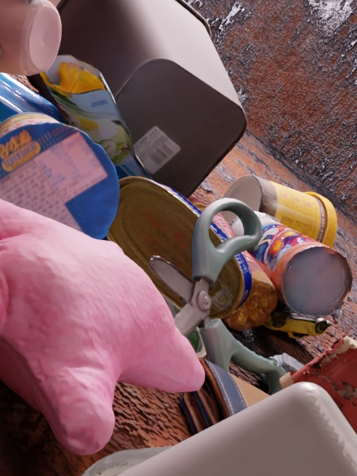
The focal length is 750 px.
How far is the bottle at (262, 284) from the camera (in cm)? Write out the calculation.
Edge pixels: (231, 214), (244, 331)
True size across the view ≈ 11.6 cm
Size in the image = √((244 − 231)² + (331 − 214)²) = 118 px
Distance from the camera = focal length × true size ÷ size in the image = 750 × 11.6 ÷ 118 = 73.7 cm
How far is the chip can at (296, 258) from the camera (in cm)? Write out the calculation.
Edge pixels: (253, 250), (345, 298)
True size across the view ≈ 10.8 cm
Size in the image = √((345 − 253)² + (298 − 250)²) = 104 px
Distance from the camera = focal length × true size ÷ size in the image = 750 × 10.8 ÷ 104 = 77.9 cm
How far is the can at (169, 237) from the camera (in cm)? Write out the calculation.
Edge pixels: (119, 181), (241, 304)
True size across the view ≈ 14.9 cm
Size in the image = √((241 − 119)² + (304 − 181)²) = 173 px
Distance from the camera = focal length × true size ÷ size in the image = 750 × 14.9 ÷ 173 = 64.6 cm
